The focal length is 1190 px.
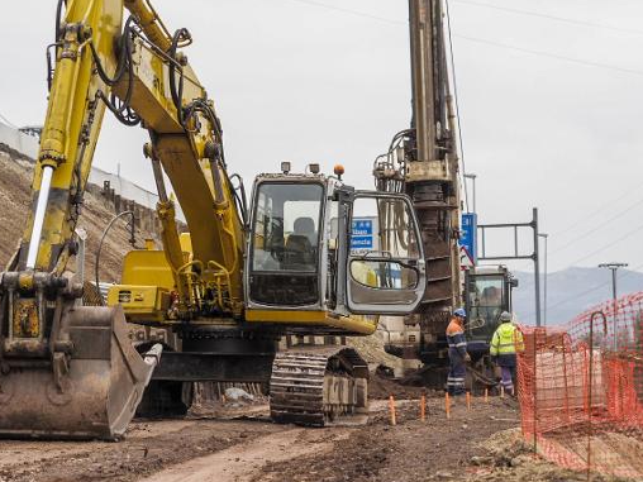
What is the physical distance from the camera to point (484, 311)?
27999mm

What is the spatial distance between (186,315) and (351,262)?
2.30m

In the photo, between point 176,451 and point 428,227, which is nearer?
point 176,451

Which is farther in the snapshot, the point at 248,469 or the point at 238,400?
the point at 238,400

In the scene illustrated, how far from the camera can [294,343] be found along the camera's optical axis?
689 inches

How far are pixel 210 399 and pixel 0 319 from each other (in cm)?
1036

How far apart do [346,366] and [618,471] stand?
824 centimetres

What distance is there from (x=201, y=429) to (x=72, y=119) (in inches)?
174

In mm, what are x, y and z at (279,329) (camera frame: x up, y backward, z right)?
(-1176, -15778, -563)

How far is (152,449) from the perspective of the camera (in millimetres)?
11024

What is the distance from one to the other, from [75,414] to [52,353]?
620mm

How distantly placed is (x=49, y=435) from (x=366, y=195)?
5.72 m

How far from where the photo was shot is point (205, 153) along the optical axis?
14.7 metres

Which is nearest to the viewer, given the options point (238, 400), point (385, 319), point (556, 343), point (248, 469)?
point (248, 469)

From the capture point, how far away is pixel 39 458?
9887 millimetres

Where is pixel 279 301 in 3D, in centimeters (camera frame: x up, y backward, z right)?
(-76, -1494, -53)

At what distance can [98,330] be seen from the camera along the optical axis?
11.1 m

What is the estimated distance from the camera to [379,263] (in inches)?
620

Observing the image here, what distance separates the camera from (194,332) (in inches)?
628

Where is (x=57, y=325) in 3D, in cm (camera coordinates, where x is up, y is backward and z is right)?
(-77, -1075, -239)

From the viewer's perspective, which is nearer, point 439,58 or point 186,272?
point 186,272

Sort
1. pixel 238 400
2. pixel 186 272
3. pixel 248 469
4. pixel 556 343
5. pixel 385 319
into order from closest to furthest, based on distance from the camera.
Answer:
1. pixel 248 469
2. pixel 556 343
3. pixel 186 272
4. pixel 238 400
5. pixel 385 319

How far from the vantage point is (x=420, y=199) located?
22.9 meters
